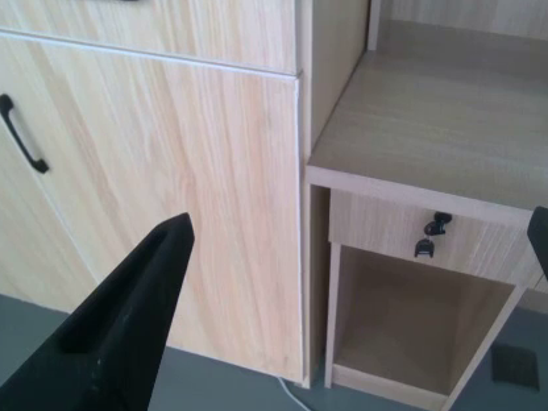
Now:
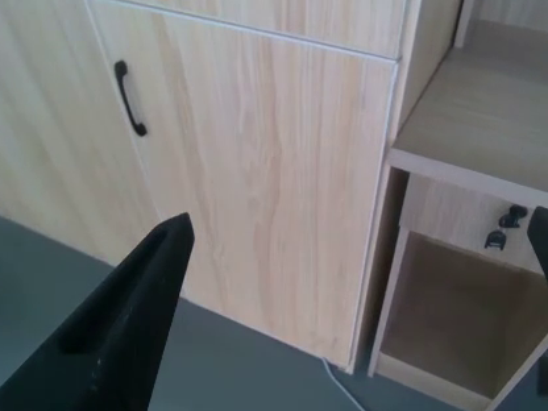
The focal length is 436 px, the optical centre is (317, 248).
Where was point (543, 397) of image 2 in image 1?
[497, 383]
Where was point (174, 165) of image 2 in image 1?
[85, 200]
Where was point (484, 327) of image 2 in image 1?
[433, 323]
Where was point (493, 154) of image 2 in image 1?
[411, 162]
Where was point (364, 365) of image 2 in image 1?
[320, 378]
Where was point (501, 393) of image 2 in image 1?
[456, 388]
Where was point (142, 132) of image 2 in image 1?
[44, 168]
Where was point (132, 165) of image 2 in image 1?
[40, 203]
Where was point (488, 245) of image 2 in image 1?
[417, 253]
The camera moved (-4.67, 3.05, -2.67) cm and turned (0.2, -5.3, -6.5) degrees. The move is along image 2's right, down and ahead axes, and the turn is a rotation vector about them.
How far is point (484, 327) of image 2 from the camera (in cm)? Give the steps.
In image 1: (433, 323)
Lens distortion: small
Without the rotation = (433, 323) rotated by (-0.2, 5.3, 6.5) degrees = (468, 342)
Disparity in x = 468 - 484 = -16 px
Pixels from centre = 468 - 317 = 151 px
Depth = (focal length × move right - pixels from centre × move ahead) / disparity = (436 × (-4.67) - 151 × (-2.67)) / (-16) = (-2036.12 - (-403.17)) / (-16) = -1632.95 / (-16) = 102.1 cm
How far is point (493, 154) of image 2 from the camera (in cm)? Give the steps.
In image 1: (411, 162)
Lens distortion: small
Without the rotation = (411, 162) rotated by (-0.2, 5.3, 6.5) degrees = (463, 175)
Disparity in x = 463 - 493 = -30 px
Pixels from centre = 463 - 317 = 146 px
Depth = (focal length × move right - pixels from centre × move ahead) / disparity = (436 × (-4.67) - 146 × (-2.67)) / (-30) = (-2036.12 - (-389.82)) / (-30) = -1646.3 / (-30) = 54.9 cm
